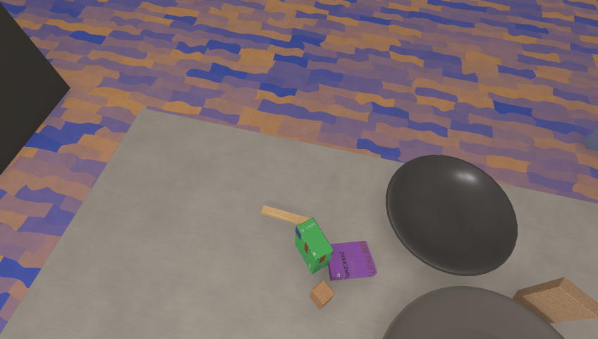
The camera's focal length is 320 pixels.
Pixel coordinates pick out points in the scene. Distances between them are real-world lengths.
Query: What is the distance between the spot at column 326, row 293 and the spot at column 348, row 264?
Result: 6.8 centimetres
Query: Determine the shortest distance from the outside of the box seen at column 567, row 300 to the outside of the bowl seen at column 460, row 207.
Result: 4.4 centimetres
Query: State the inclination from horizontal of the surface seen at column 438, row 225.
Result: 0 deg
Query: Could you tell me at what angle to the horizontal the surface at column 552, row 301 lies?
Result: 90 deg
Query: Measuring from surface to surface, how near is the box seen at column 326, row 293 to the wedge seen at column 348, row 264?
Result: 1.7 centimetres
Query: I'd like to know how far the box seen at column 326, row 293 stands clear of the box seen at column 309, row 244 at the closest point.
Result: 2.0 centimetres
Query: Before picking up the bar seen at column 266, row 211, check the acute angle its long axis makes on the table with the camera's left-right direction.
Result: 16 deg
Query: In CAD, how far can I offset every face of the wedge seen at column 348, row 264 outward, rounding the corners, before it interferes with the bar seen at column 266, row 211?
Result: 3.2 centimetres
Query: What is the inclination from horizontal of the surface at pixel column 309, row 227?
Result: 0 deg
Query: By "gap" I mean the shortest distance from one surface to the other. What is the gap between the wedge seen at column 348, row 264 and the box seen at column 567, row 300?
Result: 19.0 centimetres
